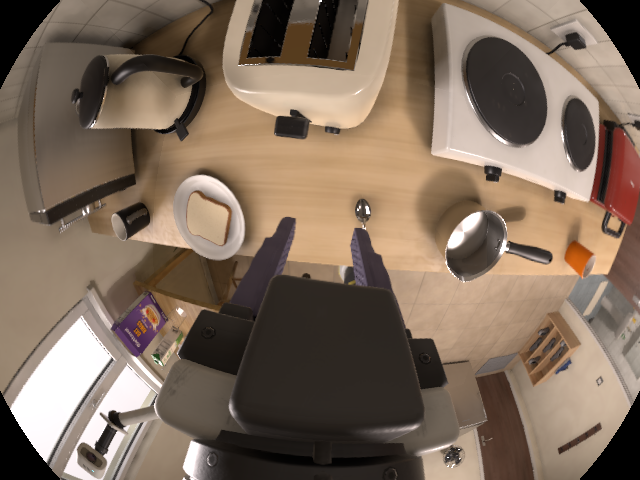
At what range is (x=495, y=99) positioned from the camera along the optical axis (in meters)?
0.183

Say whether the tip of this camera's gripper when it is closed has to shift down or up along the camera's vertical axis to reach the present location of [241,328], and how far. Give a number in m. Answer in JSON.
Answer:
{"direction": "down", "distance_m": 0.033}

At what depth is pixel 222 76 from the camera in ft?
0.957

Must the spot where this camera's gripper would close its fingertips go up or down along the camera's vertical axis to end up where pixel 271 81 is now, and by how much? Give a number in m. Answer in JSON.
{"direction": "up", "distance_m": 0.128}

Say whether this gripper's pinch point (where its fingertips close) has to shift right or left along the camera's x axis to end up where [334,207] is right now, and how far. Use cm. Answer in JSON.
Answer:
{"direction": "right", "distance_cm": 2.3}

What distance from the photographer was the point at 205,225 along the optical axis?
42.0 centimetres

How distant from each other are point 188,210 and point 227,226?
4.24 inches

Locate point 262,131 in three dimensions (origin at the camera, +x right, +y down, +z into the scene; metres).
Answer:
(-0.103, -0.194, 0.338)

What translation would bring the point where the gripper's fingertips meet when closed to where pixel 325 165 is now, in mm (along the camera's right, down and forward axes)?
(6, -122, 184)

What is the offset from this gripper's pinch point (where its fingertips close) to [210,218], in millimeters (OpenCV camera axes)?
(-235, -39, 241)

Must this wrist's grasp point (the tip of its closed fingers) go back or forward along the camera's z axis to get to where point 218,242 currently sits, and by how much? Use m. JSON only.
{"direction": "forward", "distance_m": 0.266}

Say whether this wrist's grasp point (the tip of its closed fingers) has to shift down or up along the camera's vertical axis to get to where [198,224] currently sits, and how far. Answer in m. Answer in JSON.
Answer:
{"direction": "up", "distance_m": 0.028}

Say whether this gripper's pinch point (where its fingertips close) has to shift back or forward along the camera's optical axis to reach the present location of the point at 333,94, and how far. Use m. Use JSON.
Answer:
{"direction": "back", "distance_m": 0.024}

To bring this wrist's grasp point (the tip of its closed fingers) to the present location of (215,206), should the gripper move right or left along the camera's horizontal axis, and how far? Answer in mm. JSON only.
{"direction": "left", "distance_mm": 216}

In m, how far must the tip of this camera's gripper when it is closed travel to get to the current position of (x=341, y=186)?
0.219

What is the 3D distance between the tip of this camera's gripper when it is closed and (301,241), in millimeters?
261

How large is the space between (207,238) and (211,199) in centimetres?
9.4

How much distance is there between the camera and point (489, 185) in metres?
0.314

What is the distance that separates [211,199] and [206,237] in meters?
0.093

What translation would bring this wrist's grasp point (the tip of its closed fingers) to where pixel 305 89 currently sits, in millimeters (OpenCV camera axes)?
(-15, -117, -24)
